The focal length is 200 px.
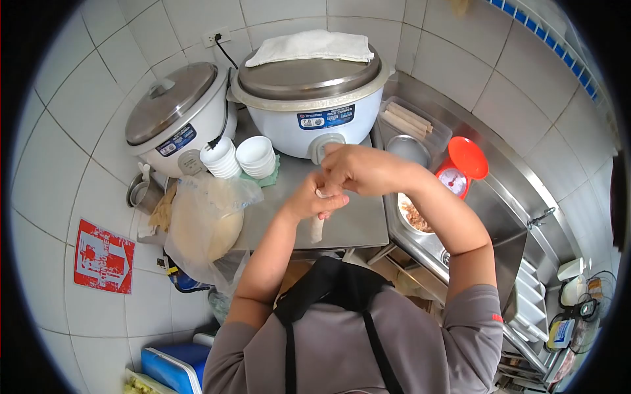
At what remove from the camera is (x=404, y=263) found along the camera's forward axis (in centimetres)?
127.5

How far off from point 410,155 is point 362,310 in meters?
0.562

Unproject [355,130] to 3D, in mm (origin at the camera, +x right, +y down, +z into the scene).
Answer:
(101, -201, 535)

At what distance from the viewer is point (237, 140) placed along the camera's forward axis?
0.769 meters

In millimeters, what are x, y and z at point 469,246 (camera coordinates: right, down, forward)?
(237, 71, 246)

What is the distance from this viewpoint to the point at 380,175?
0.733 feet

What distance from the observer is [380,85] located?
402 millimetres

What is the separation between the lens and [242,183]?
0.499 meters

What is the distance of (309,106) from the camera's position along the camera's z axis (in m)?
0.387

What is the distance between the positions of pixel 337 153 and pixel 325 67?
29.9 centimetres

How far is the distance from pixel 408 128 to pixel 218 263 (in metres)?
0.852

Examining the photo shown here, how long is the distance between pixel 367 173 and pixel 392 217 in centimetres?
37.9

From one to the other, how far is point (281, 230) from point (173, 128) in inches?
17.47

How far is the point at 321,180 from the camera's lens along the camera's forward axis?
296mm

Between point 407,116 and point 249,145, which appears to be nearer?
point 249,145

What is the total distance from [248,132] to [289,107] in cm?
52.0

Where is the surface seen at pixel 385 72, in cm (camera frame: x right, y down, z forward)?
(17.1, -33.6, 42.3)

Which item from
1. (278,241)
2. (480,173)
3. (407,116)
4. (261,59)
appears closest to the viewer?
(278,241)

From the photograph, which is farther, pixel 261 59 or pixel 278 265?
pixel 261 59

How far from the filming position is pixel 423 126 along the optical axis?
0.708 metres

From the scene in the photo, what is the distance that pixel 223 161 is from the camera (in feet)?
1.784

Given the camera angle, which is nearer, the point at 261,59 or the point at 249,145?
the point at 261,59

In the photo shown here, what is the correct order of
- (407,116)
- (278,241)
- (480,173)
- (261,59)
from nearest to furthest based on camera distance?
(278,241)
(261,59)
(480,173)
(407,116)
